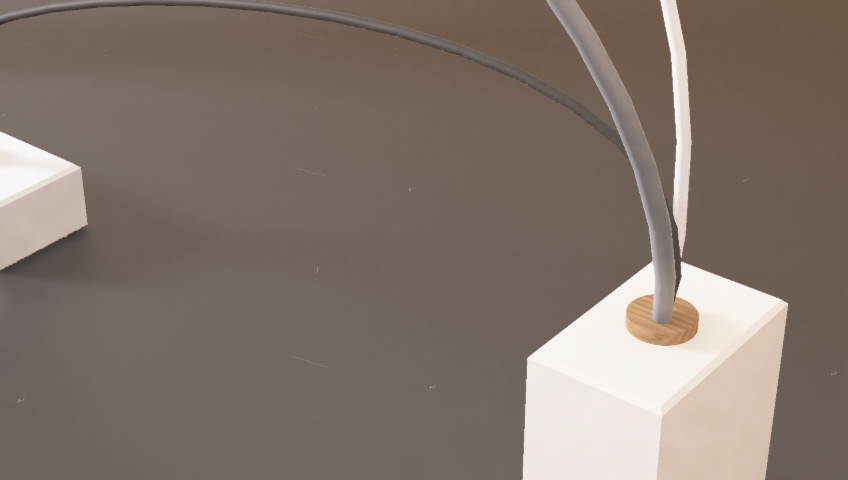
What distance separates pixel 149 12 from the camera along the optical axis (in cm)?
107.0

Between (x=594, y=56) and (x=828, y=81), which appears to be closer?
(x=594, y=56)

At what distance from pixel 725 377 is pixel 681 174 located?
74mm

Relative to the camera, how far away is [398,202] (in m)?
0.86

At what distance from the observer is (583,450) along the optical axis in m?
0.58

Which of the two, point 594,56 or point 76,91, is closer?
point 594,56

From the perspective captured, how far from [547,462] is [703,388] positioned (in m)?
0.06

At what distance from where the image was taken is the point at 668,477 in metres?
0.57

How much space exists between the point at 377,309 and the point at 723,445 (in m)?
0.22

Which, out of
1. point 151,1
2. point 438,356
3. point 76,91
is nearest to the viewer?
point 151,1

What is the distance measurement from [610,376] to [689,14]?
54.6cm

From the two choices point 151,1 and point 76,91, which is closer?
point 151,1

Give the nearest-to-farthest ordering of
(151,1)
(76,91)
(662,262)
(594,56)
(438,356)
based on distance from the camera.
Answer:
(594,56) < (662,262) < (151,1) < (438,356) < (76,91)

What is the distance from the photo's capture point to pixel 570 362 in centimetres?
57.3

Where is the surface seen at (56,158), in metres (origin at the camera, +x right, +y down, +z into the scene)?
(-0.178, -0.040, 0.827)

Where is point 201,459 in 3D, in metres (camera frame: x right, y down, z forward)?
(-0.089, 0.088, 0.683)

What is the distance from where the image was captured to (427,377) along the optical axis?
2.401 ft

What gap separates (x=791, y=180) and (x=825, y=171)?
22 millimetres

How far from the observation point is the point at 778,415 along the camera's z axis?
0.71 meters

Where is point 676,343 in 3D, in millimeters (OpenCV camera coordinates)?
(86, 35, 581)

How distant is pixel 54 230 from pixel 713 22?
0.45 m

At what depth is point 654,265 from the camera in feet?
1.82

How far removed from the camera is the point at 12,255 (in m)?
0.81
